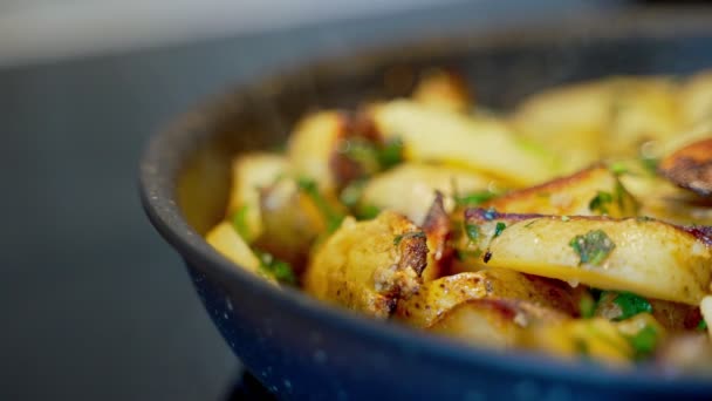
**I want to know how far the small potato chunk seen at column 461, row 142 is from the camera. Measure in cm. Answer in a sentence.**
In camera coordinates, the small potato chunk seen at column 461, row 142 has a depth of 38.2 cm.

